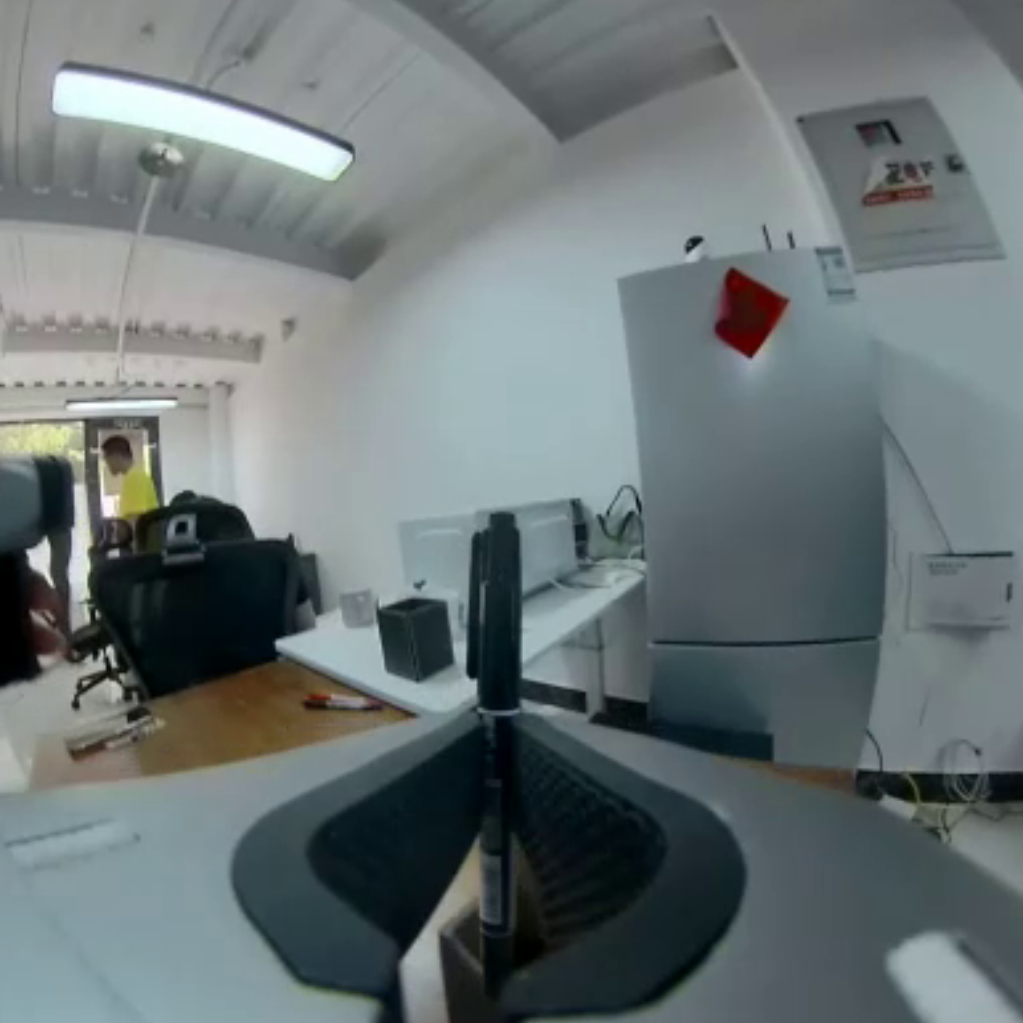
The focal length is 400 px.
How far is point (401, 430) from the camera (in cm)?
233.5
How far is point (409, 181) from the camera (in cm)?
186.6
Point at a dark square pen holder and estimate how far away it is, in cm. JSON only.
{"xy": [414, 634], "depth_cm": 60.9}
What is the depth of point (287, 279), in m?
2.576
